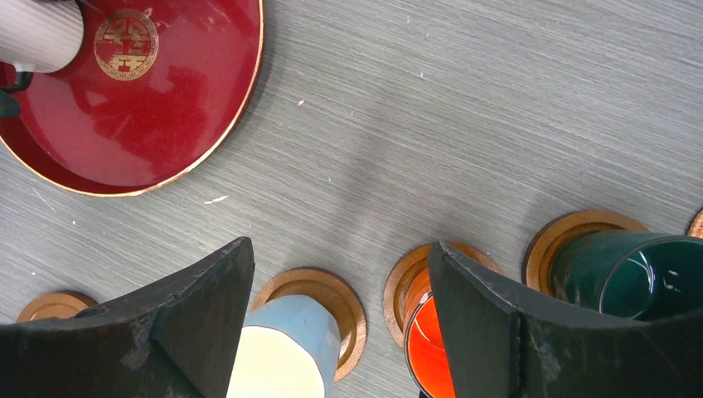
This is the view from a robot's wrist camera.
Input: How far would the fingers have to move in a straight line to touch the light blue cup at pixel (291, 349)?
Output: around 3.9 inches
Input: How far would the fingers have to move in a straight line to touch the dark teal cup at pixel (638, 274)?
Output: around 10.6 inches
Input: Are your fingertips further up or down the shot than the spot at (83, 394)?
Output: up
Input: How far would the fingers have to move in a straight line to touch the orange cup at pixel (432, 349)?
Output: around 5.0 inches
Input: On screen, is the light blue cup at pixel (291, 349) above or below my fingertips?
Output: below
